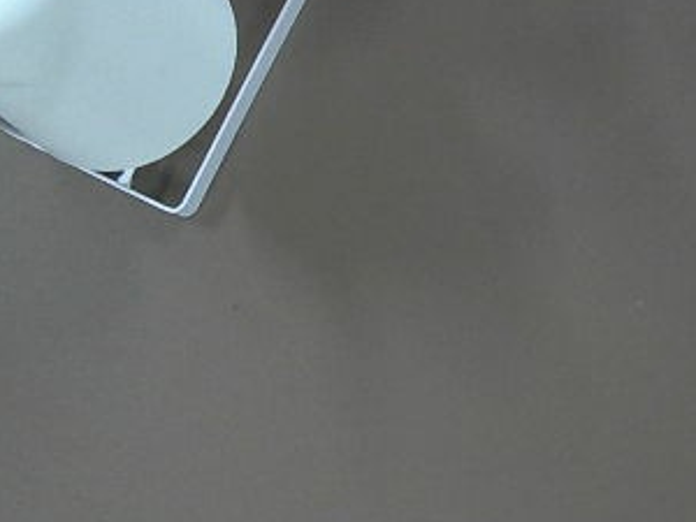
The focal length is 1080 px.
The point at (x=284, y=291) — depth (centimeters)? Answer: 42 cm
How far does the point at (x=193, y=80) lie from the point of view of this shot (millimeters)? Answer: 328 mm
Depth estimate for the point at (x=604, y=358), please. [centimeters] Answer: 40 cm
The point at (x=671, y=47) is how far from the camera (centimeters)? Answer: 40 cm
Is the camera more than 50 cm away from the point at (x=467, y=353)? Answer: Nope
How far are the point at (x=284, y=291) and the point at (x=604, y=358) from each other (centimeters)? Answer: 13 cm
